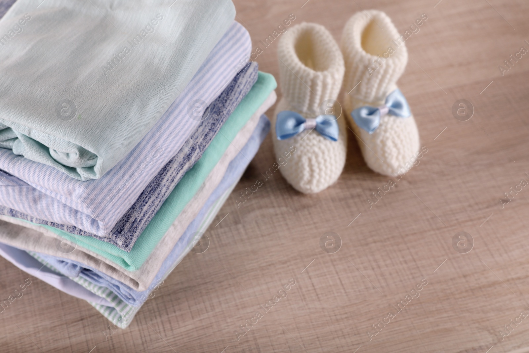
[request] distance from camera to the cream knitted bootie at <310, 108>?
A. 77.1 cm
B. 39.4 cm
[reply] B. 39.4 cm
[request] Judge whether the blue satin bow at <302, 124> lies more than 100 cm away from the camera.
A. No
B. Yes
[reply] A. No
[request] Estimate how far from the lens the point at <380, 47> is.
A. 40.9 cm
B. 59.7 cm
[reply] A. 40.9 cm
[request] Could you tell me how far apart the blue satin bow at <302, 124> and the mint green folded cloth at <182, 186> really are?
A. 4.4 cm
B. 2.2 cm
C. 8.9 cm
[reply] C. 8.9 cm
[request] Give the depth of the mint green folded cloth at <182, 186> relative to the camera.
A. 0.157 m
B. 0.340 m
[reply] B. 0.340 m
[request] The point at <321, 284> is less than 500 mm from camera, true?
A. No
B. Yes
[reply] B. Yes
